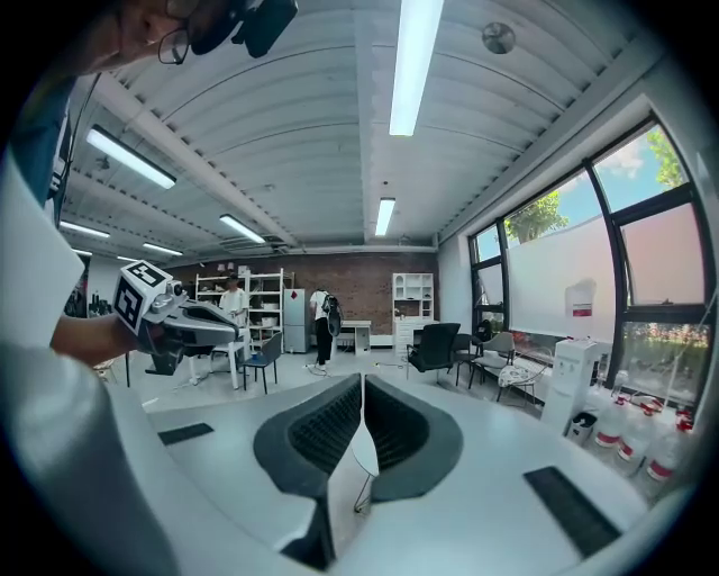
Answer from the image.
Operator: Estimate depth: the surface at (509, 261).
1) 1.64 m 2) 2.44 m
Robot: 2) 2.44 m
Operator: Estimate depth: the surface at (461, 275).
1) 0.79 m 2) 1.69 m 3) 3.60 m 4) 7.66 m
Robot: 3) 3.60 m
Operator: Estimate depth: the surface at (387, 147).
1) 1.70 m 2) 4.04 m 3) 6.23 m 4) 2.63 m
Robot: 1) 1.70 m
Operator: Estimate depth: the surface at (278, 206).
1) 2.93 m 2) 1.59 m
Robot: 1) 2.93 m
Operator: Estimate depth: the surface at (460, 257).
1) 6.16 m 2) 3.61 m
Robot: 2) 3.61 m
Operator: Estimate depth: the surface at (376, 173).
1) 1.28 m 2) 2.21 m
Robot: 2) 2.21 m
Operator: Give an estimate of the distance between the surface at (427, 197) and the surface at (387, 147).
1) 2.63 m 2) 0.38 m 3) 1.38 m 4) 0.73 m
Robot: 3) 1.38 m
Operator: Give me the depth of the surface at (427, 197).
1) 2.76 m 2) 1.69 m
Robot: 1) 2.76 m
